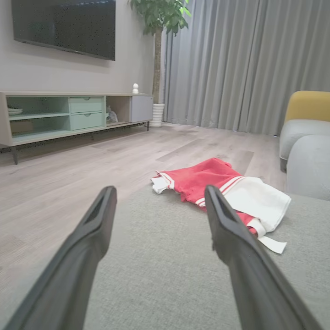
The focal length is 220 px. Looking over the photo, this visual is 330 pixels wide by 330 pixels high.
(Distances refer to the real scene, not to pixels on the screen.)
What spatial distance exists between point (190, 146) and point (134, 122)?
0.829 metres

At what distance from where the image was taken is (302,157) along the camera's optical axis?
1.089 meters

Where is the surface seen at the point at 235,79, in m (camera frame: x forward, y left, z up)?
(3.554, -1.090, 1.328)

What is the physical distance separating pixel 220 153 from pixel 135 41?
6.670 ft

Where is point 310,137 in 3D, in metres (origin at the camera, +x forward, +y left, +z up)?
(1.410, -0.901, 0.176)

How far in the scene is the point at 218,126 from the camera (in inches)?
150.05

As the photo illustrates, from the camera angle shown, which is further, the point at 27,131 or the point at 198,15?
the point at 198,15

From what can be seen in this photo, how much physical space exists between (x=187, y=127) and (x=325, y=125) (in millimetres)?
2016

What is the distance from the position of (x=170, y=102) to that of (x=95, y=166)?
270.6cm

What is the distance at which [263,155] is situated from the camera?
2.259 m

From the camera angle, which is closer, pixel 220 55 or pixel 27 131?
pixel 27 131

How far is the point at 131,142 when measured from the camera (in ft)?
8.061

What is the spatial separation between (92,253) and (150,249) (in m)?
0.239

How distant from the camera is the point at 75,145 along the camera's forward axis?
7.294ft

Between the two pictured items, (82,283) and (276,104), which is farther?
(276,104)

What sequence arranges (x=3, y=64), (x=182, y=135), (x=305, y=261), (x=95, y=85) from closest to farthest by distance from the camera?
1. (x=305, y=261)
2. (x=3, y=64)
3. (x=95, y=85)
4. (x=182, y=135)

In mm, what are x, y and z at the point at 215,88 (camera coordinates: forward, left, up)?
(3702, -817, 1244)

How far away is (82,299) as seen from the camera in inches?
2.48

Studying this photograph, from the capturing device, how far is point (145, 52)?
3356 mm

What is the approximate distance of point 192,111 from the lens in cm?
394.3

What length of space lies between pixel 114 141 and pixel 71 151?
0.580 metres

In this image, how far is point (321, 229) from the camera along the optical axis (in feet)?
1.120

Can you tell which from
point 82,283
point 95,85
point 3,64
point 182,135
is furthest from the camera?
point 182,135
